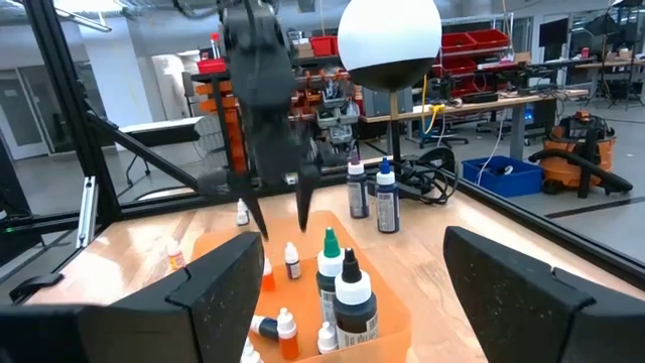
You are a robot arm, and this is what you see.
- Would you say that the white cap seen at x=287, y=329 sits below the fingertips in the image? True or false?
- True.
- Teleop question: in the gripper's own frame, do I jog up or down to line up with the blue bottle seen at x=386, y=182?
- To aim directly at the blue bottle seen at x=386, y=182, the end effector must shift, in its own frame, down.
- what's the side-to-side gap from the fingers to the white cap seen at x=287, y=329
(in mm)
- 43 mm to the left or so.
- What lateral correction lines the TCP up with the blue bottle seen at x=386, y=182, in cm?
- Around 8.3 cm to the right.
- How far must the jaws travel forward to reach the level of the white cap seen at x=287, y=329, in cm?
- 13.3 cm from the fingertips.
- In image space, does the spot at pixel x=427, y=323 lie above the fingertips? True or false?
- False.
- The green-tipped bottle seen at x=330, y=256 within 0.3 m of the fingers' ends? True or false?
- true
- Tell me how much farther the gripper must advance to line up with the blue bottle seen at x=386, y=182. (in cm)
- It's 36.5 cm.
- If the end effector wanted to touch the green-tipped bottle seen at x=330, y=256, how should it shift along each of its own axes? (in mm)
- It's 5 mm to the left, 102 mm down and 145 mm forward.
